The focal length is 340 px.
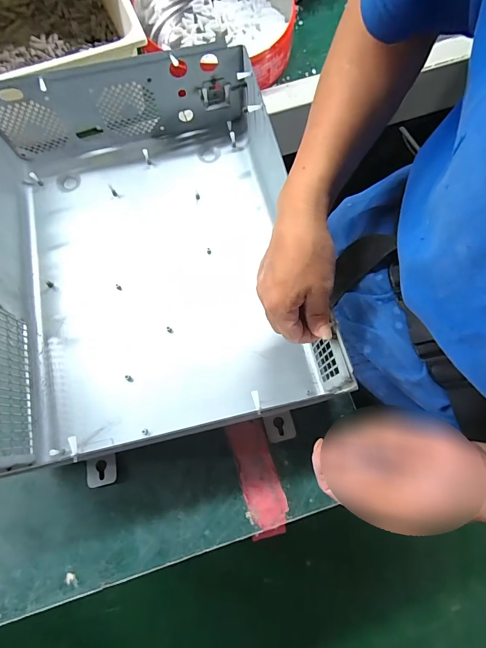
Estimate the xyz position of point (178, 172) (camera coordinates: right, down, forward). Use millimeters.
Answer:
(-92, -213, 481)

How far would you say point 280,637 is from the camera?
0.904 m

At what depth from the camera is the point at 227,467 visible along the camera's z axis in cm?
37.5

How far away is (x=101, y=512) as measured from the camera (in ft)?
1.163

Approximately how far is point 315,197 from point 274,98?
0.369 meters

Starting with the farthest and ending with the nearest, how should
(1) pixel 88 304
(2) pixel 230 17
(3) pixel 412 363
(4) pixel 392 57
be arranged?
(2) pixel 230 17
(1) pixel 88 304
(3) pixel 412 363
(4) pixel 392 57

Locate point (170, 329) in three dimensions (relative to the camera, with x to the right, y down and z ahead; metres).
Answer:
(-0.087, 0.006, 0.409)

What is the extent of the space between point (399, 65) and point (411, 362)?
0.226 m

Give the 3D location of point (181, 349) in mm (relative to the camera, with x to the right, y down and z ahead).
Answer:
(-73, 30, 406)

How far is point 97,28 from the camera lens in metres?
0.536

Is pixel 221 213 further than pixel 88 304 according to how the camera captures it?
Yes

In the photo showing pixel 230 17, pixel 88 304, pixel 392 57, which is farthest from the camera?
pixel 230 17

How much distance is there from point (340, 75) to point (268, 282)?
0.157m

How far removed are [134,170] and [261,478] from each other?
43.2 centimetres

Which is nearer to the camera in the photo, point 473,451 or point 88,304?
point 473,451

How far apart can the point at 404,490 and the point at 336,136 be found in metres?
0.251

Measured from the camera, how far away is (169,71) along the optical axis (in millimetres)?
410

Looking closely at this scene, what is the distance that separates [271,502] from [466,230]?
1.032ft

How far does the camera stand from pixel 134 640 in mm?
879

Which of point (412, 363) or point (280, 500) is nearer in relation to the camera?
point (412, 363)

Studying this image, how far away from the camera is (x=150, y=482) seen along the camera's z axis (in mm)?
368

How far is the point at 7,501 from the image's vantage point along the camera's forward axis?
1.163 ft

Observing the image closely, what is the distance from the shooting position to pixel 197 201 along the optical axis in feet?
1.527
